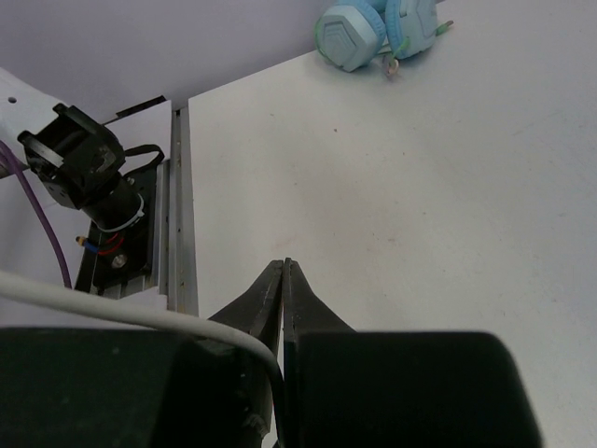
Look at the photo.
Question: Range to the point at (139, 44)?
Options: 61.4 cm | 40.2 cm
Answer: 61.4 cm

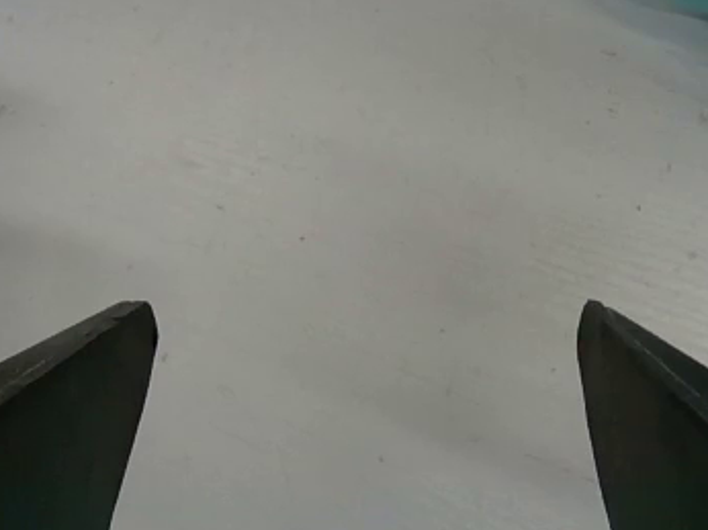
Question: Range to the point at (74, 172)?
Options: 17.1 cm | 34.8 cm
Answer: 34.8 cm

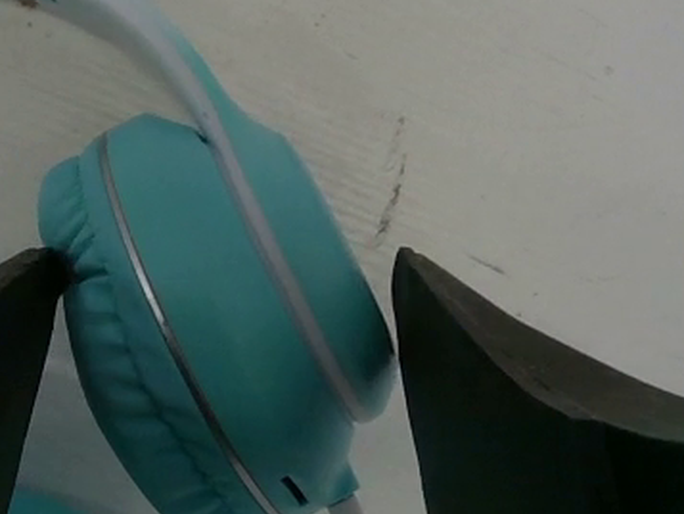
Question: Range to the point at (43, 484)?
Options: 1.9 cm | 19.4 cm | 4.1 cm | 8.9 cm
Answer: 19.4 cm

